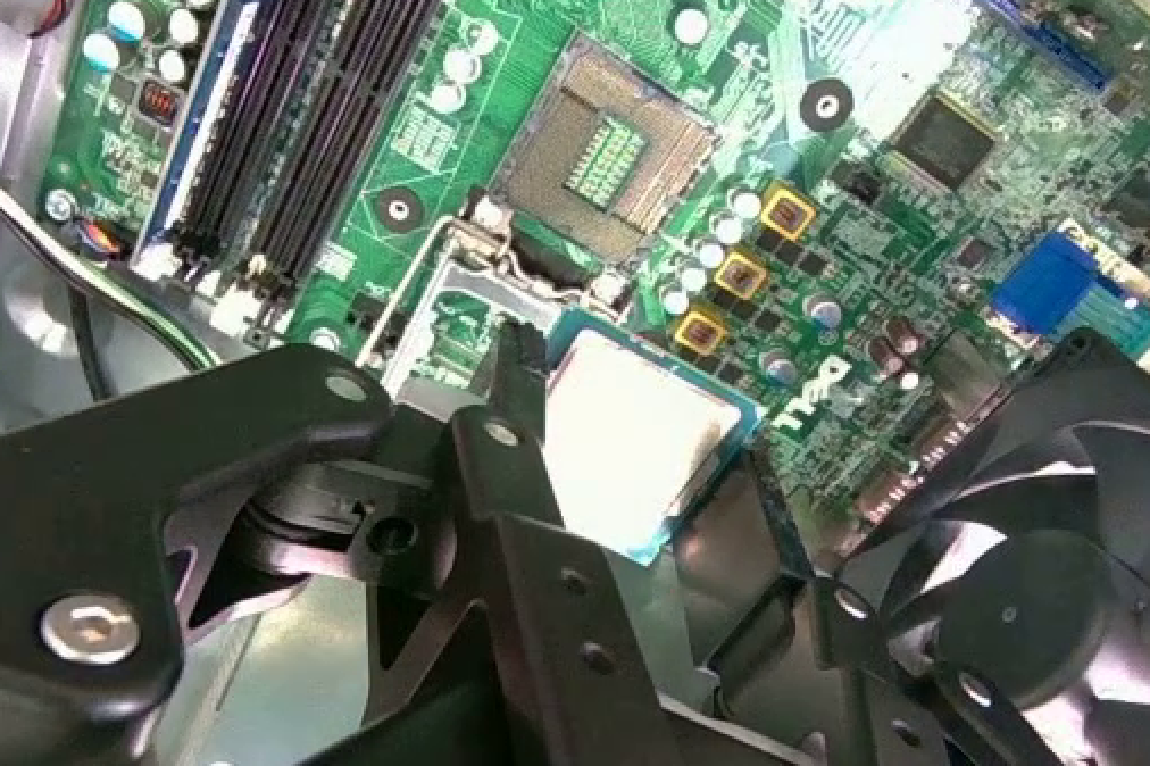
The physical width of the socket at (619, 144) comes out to forty millimetres.
